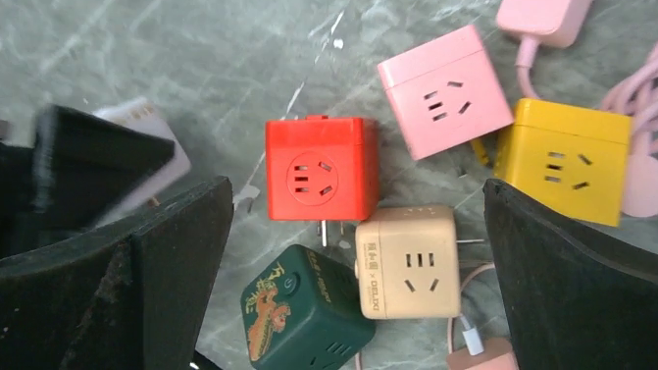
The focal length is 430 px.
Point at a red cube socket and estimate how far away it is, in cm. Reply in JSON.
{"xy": [323, 149], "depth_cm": 24.3}
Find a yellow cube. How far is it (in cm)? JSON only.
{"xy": [562, 146], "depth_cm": 22.1}
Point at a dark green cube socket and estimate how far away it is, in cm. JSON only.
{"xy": [308, 328], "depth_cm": 23.1}
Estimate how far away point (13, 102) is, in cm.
34.5
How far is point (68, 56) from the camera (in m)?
0.34
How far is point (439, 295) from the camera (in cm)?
23.7
